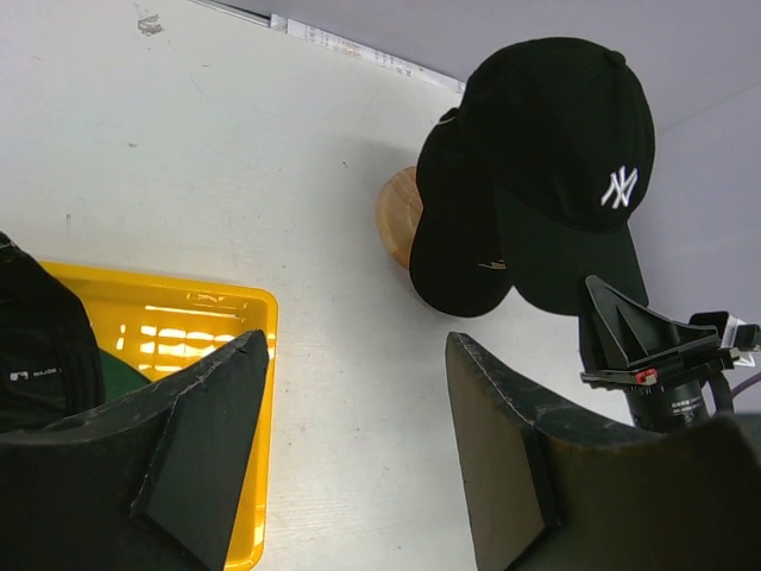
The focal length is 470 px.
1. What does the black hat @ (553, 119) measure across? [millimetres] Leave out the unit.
210
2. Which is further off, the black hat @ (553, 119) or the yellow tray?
yellow tray
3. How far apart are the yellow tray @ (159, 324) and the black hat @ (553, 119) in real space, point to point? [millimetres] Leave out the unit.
403
